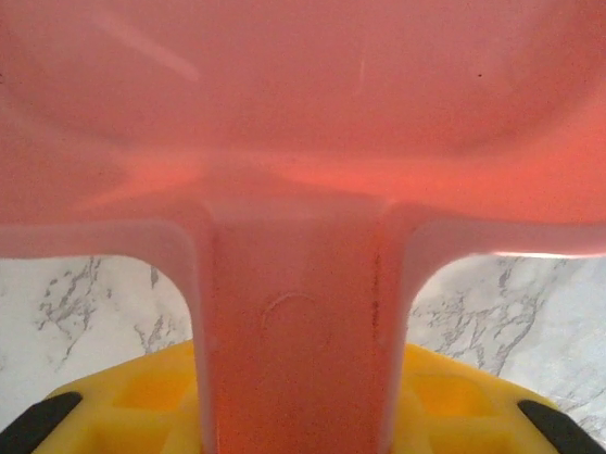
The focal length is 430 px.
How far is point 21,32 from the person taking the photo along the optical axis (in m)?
0.075

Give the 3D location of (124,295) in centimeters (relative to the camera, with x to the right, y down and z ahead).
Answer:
(-4.8, 1.8, 11.3)

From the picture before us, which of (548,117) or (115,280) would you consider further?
(115,280)

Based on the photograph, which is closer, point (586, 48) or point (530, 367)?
point (586, 48)

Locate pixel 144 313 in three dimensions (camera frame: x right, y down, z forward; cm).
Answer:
(-4.4, 2.4, 11.6)

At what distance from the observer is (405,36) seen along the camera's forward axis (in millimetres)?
77

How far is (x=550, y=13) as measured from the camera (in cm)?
7.7

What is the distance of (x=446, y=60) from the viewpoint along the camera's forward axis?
79 mm

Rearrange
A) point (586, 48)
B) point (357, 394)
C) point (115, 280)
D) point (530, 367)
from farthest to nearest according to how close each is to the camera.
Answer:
point (530, 367) → point (115, 280) → point (586, 48) → point (357, 394)

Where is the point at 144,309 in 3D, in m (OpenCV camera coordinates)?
(-0.043, 0.022, 0.116)

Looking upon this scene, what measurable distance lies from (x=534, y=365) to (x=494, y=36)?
11.1cm

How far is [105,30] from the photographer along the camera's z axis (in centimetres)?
7.6

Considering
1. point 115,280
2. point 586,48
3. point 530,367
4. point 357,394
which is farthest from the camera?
point 530,367

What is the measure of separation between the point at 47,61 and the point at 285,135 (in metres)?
0.046

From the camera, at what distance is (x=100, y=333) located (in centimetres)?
11.9

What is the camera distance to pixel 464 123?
0.268ft

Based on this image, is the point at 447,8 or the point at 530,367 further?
the point at 530,367

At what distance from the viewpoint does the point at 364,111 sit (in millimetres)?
81

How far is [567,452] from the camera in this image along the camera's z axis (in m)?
0.053

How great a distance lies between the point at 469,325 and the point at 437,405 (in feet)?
0.212

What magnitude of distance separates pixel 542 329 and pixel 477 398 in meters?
0.082
